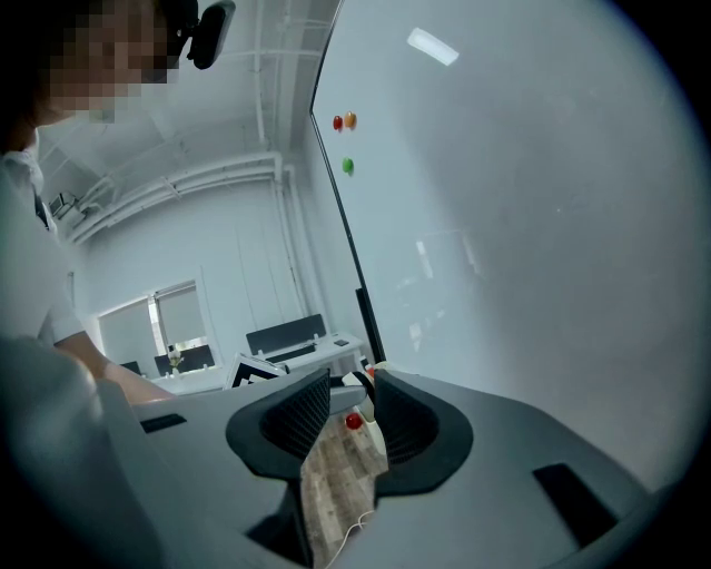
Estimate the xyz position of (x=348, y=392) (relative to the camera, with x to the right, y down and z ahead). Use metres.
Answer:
(-0.009, 0.151, 0.210)

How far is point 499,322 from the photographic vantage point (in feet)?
0.379

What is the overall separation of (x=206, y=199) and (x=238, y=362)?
2578mm

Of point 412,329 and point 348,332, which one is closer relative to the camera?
point 412,329

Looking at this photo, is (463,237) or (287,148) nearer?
(463,237)

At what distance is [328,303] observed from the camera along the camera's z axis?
1.931 meters

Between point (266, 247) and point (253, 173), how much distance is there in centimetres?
97.6

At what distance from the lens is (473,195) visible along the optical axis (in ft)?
0.363

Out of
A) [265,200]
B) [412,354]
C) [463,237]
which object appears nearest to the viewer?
[463,237]

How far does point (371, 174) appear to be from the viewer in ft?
0.751

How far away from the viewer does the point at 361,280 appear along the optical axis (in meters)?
0.366

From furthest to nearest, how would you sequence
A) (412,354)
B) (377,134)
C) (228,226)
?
1. (228,226)
2. (412,354)
3. (377,134)

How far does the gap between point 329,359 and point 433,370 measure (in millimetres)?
1126

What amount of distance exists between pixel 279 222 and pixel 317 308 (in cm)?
116.6

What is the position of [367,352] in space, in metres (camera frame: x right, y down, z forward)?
(0.111, 0.615, 1.450)

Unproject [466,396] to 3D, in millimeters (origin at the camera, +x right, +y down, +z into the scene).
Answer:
(52, 52, 61)

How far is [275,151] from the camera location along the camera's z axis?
157.1cm

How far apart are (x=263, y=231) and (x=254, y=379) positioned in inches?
81.64

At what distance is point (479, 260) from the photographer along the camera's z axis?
0.123m

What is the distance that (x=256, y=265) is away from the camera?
1749mm

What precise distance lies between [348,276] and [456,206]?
55.42 inches

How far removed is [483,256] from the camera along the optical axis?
0.389ft

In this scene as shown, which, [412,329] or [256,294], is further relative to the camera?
[256,294]
